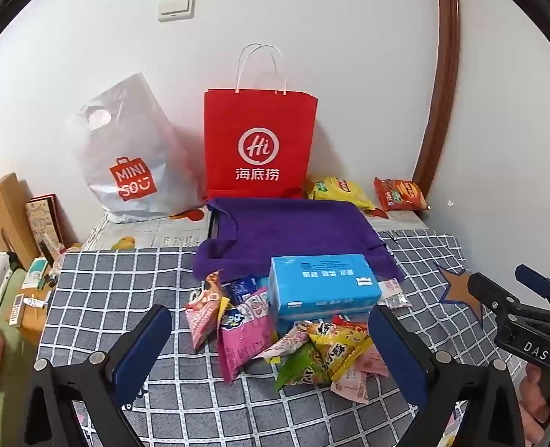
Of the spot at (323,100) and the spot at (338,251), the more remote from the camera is the spot at (323,100).
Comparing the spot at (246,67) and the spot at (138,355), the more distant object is the spot at (246,67).
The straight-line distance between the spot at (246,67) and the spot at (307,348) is 0.593 m.
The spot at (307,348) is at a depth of 0.244 m.
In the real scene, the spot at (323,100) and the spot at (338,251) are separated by 0.406 m, point to point.
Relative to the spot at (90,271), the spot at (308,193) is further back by 0.266 m.
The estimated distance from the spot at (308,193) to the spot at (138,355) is 0.557 m.
